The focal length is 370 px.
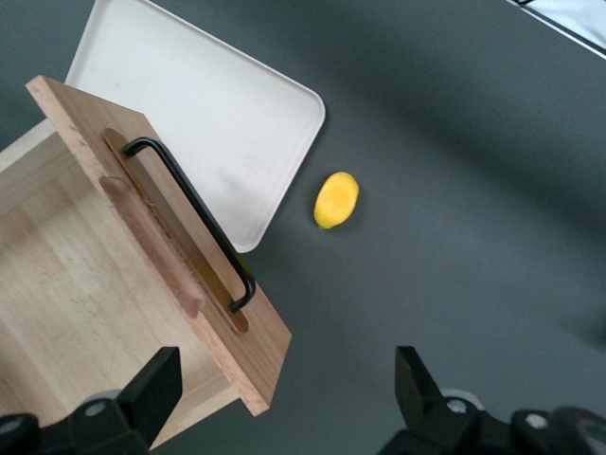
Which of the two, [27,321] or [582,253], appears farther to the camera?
[582,253]

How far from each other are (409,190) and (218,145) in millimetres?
296

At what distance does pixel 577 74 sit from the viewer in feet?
1.62

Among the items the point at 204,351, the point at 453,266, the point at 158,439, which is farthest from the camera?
the point at 453,266

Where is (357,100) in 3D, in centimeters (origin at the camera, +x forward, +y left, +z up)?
(52.8, -7.2, 18.4)

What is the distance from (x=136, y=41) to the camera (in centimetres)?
54.6

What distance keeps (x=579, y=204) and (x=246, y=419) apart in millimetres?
623

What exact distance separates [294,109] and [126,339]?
374mm

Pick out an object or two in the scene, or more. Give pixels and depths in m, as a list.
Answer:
- tray [218,124]: 0.552 m
- small yellow fruit [336,201]: 0.513 m

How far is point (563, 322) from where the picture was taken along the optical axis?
54.6cm

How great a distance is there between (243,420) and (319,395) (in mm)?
142

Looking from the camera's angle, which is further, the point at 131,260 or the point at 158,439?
the point at 131,260

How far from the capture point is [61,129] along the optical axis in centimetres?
25.9

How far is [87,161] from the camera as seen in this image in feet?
0.85

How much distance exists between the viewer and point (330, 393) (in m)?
0.60

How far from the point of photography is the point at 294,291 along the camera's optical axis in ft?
1.91

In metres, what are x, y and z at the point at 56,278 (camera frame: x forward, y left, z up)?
(0.388, 0.270, -0.054)

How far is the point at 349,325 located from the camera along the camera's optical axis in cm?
58.0
